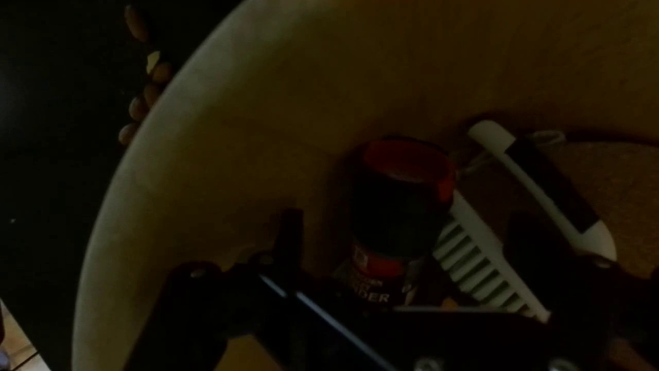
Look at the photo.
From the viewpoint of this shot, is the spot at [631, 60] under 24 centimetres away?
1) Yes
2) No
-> 1)
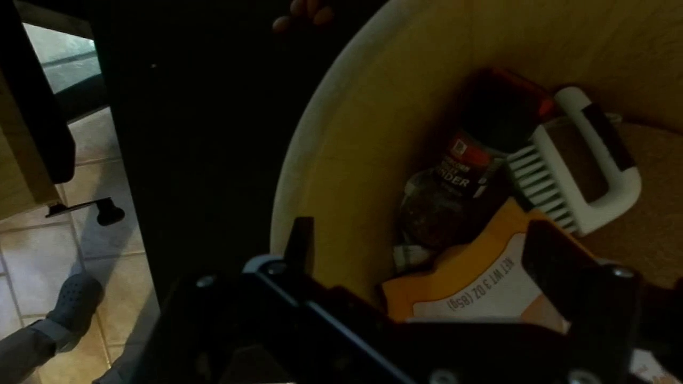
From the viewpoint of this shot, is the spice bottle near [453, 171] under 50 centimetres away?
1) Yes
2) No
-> 1)
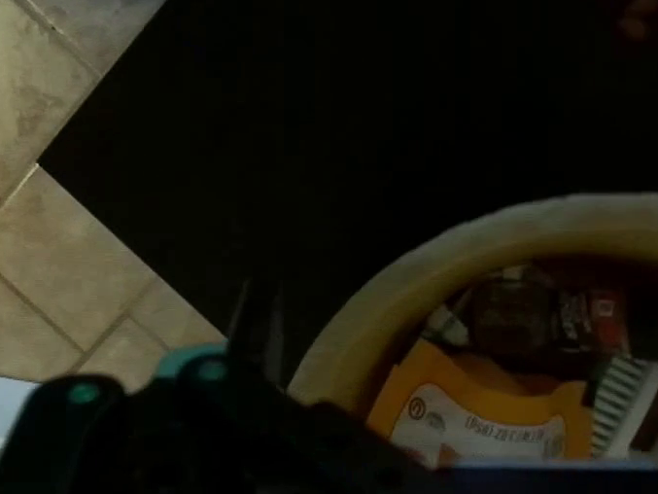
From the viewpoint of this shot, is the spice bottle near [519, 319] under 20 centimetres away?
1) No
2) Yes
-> 1)
